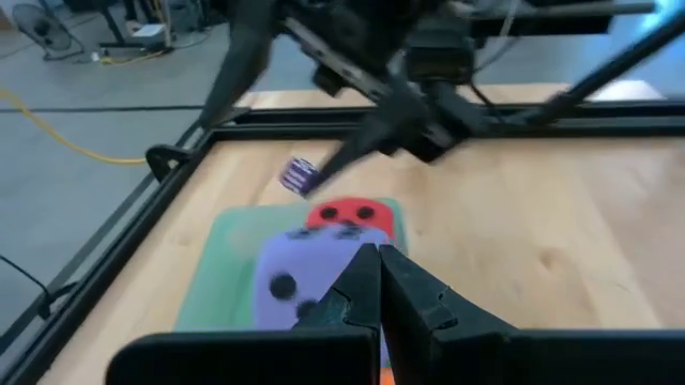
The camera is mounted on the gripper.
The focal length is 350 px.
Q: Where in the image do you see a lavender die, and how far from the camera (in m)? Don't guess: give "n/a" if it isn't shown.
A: (293, 272), 0.19 metres
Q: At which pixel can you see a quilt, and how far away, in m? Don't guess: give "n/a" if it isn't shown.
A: n/a
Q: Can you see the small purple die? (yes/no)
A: Yes.
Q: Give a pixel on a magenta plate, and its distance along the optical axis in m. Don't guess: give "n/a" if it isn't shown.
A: n/a
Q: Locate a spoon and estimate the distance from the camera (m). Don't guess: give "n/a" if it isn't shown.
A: n/a
